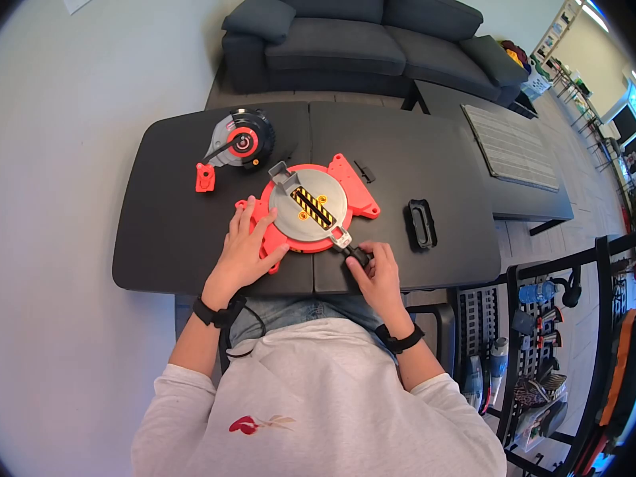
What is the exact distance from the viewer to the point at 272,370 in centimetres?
36.1

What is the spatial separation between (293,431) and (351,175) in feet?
1.453

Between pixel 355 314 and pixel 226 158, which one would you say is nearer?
pixel 226 158

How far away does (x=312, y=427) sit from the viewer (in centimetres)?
21.5

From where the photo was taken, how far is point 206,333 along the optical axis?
34.0 cm

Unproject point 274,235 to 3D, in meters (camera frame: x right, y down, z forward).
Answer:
(-0.079, -0.005, 0.437)

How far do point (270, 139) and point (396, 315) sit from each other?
42.0 centimetres

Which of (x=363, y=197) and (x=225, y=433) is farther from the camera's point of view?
(x=363, y=197)

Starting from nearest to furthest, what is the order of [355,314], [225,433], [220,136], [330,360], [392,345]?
[225,433]
[330,360]
[392,345]
[220,136]
[355,314]

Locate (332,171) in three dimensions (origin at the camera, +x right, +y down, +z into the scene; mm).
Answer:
(31, -133, 477)

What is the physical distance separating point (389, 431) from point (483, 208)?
1.845 feet

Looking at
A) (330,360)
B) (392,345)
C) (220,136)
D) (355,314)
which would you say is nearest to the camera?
(330,360)

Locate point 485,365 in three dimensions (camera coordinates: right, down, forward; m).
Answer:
(0.902, 0.664, 0.940)

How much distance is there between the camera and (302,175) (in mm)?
463

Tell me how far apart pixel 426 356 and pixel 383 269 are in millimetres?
176

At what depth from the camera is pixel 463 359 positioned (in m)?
0.970

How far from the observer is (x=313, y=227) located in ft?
1.449

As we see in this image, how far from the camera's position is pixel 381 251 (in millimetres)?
414

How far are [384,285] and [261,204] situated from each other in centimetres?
26.5

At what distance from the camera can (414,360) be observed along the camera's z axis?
0.362 meters

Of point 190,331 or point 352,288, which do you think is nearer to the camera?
point 190,331

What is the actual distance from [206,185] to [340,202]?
0.275 metres

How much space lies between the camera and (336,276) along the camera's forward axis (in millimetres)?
463
